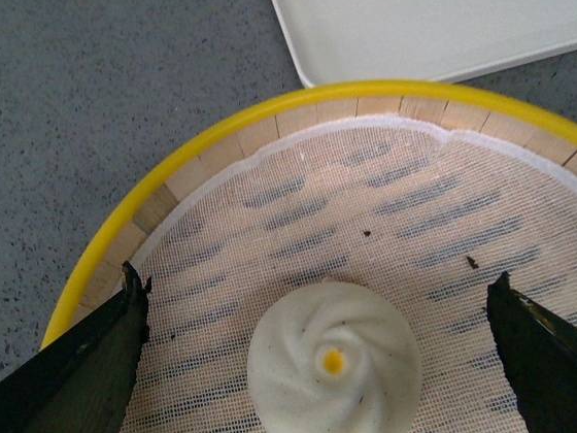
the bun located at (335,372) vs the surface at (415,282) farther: The surface at (415,282)
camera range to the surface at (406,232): 17.1 cm
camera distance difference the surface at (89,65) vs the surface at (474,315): 12.0 cm
